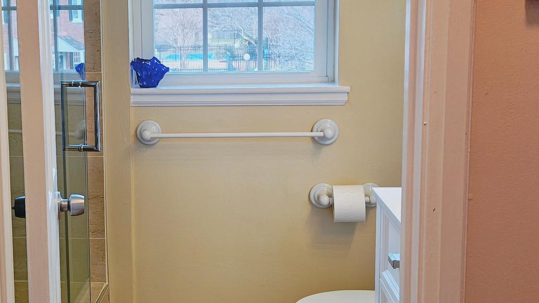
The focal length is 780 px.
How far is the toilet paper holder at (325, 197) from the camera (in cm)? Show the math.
Edge pixels: (308, 196), (371, 195)
Actual span ≈ 21.6 cm
Apparent span = sqrt((371 - 308)^2 + (196 - 195)^2) = 63 px
Depth = focal length * actual span / apparent span = 780 * 21.6 / 63 = 267.4 cm
